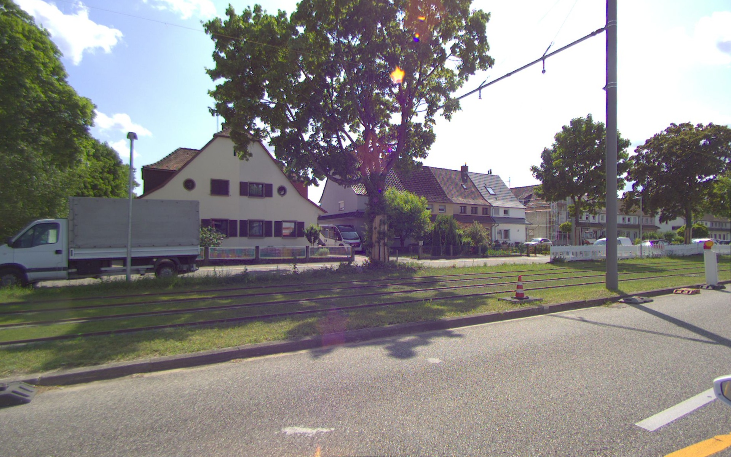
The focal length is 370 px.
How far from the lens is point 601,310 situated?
7890 mm

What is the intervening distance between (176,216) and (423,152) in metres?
12.1

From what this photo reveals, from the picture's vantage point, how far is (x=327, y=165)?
17.0 meters

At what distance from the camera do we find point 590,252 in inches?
1023

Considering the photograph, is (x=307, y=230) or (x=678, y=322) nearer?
(x=678, y=322)

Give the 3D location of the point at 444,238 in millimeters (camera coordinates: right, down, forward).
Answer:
(6275, 566, 30859)

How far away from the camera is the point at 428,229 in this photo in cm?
3502

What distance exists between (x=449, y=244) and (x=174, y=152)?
22.5m

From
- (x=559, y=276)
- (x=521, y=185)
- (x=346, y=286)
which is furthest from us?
(x=521, y=185)

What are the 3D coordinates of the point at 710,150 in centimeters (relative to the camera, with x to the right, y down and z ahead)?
(3131, -710, 3431)

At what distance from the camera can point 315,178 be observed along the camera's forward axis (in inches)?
909

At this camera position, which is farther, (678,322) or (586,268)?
(586,268)

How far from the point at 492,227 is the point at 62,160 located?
43752mm

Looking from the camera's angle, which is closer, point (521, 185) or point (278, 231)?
point (278, 231)

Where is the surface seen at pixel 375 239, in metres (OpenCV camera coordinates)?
(0.36, 0.37, 17.68)

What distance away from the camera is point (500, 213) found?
4840 centimetres

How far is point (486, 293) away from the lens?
9.92 metres

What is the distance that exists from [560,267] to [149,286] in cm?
1751

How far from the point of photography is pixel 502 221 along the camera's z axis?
48554 millimetres

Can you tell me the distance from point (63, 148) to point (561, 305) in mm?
14711

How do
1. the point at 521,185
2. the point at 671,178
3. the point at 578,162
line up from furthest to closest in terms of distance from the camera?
the point at 521,185 → the point at 671,178 → the point at 578,162

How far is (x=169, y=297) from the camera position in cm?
923

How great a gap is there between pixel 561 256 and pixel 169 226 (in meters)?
21.9
